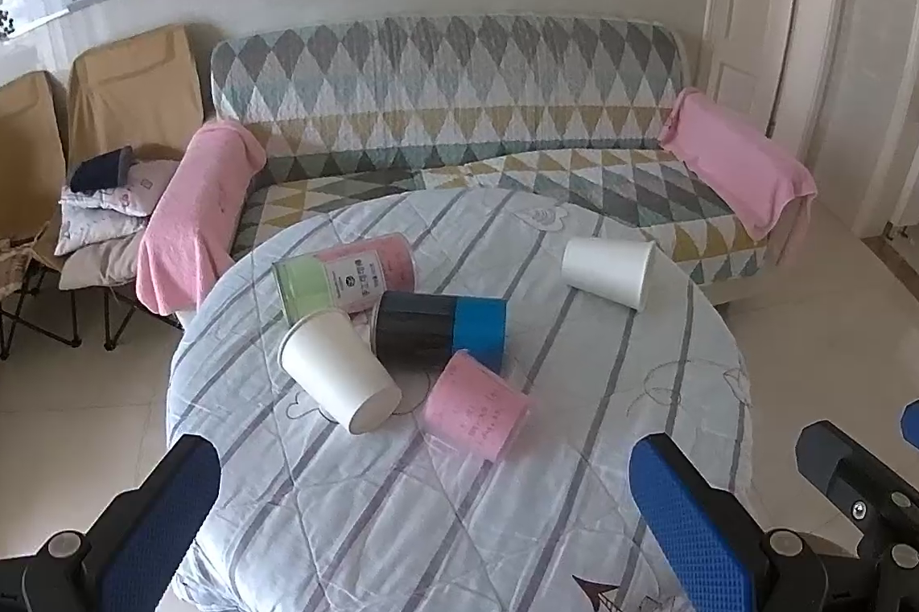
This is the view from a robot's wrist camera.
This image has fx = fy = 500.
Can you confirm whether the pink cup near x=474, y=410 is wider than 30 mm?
yep
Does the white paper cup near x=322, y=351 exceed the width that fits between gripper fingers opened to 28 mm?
yep
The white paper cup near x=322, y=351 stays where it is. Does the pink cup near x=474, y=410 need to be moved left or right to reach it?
left
